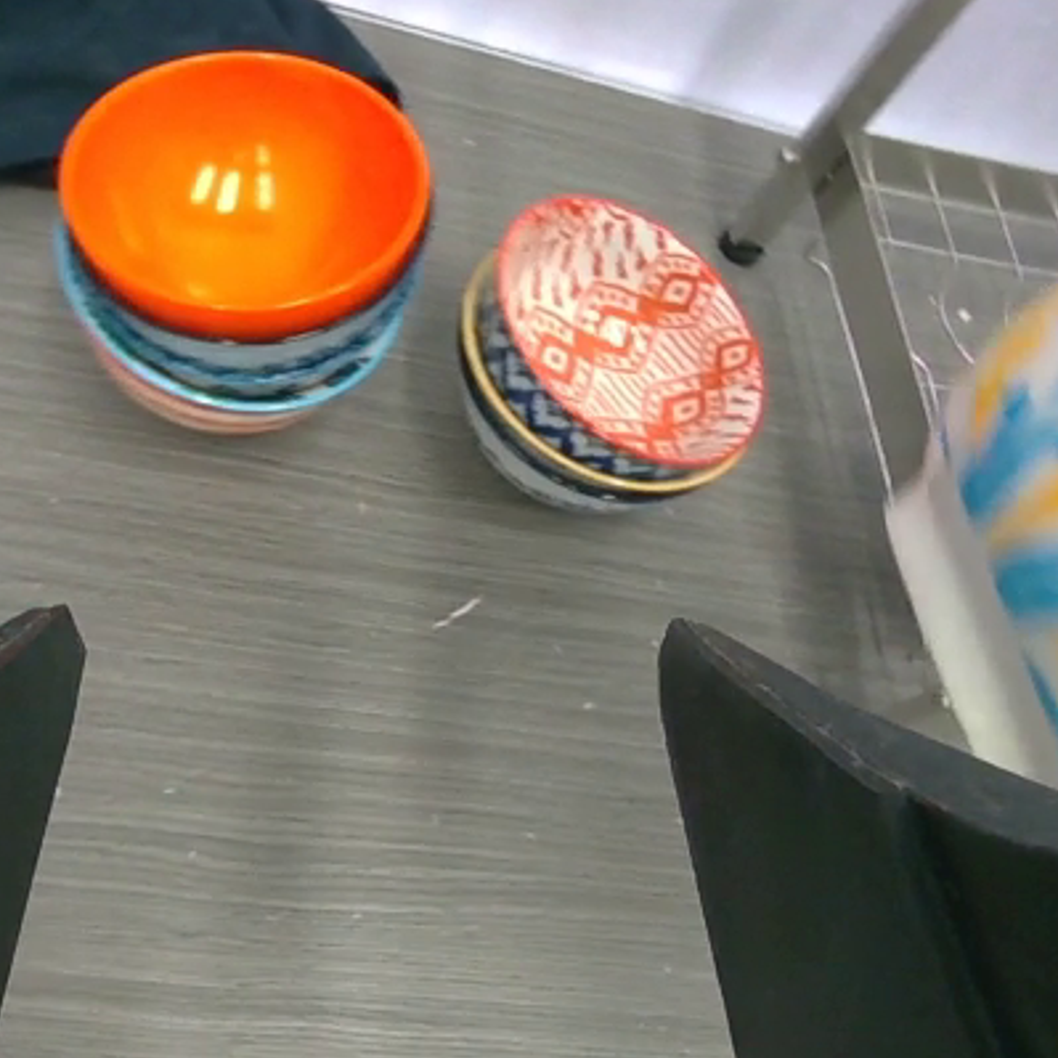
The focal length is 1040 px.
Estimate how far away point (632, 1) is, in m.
0.553
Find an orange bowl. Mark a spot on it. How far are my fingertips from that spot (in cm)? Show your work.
Where the fingertips would meet: pixel (366, 640), depth ≈ 14.9 cm
Orange bowl: pixel (242, 192), depth ≈ 34.6 cm
Forward = object depth - fingertip depth = 34.6 - 14.9 = 19.7 cm
Right of the fingertips ≈ -4.4 cm
Down from the fingertips ≈ -12.7 cm
Straight-line distance = sqrt(forward^2 + right^2 + down^2) = sqrt(19.7^2 + (-4.4)^2 + (-12.7)^2) = 23.8 cm
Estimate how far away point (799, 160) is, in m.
0.475
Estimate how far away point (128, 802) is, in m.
0.341
